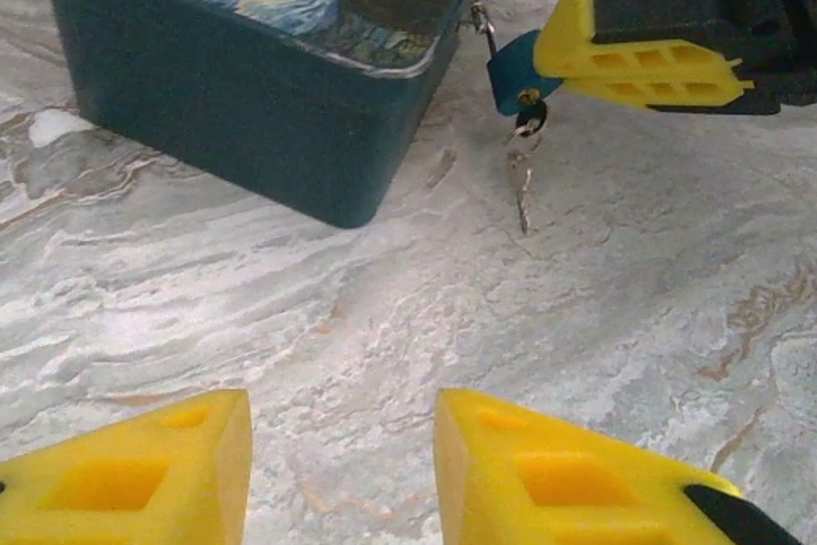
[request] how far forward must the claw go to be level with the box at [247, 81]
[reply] Approx. 11.1 cm.
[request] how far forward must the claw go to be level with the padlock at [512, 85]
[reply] Approx. 15.2 cm.
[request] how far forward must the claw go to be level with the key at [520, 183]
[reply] Approx. 15.1 cm.
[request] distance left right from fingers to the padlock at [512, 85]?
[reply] For the padlock at [512, 85]: 6.2 cm to the right.
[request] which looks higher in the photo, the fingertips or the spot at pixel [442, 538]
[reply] In the photo, the fingertips appear higher than the spot at pixel [442, 538].
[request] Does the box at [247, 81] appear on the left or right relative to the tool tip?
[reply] From what I can see, left.
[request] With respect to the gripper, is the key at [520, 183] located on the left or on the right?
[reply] Confirmed: right.
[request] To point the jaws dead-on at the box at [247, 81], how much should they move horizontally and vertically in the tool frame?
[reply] The alignment correction needed for the box at [247, 81] in the end effector's frame is 2.8 cm to the left and 2.2 cm up.
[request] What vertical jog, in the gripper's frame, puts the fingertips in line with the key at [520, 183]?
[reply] In the gripper's frame, the vertical correction needed to align with the key at [520, 183] is 3.0 cm down.
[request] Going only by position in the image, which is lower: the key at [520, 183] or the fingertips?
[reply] The fingertips are lower in the image.
